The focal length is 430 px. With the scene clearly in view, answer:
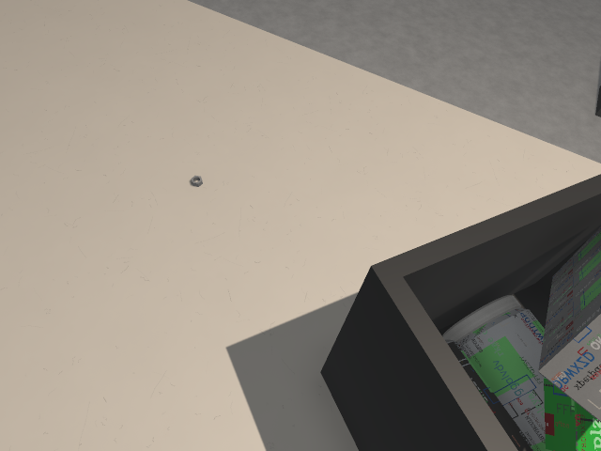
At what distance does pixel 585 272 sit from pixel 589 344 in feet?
0.35

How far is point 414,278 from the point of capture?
0.884 ft

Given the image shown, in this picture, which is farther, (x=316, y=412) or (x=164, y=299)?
(x=164, y=299)

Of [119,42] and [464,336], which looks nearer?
[464,336]

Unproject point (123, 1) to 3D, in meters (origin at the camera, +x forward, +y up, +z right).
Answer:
(0.777, 0.403, -0.318)

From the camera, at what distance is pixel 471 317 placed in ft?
1.32

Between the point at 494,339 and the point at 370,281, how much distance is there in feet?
0.62

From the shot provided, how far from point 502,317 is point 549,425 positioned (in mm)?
98

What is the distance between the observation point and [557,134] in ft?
6.33

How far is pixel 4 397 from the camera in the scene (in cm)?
39.6

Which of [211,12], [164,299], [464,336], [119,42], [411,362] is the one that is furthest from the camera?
[211,12]

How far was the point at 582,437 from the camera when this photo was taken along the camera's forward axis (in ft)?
0.99

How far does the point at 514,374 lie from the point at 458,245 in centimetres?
17.3

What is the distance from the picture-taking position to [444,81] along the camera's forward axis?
6.799ft

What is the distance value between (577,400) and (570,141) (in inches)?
80.42

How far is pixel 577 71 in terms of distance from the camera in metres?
2.23

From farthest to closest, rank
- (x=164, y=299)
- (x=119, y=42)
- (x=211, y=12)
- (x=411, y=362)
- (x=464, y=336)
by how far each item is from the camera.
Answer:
(x=211, y=12) > (x=119, y=42) > (x=164, y=299) > (x=464, y=336) > (x=411, y=362)

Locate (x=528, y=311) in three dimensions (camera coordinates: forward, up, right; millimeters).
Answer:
(405, -81, 213)

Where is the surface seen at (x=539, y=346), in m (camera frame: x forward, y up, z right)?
(0.378, -0.106, 0.209)

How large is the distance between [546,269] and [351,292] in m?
0.21

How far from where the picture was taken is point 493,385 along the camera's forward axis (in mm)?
380

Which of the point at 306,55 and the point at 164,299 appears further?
the point at 306,55

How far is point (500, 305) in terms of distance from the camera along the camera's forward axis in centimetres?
40.1
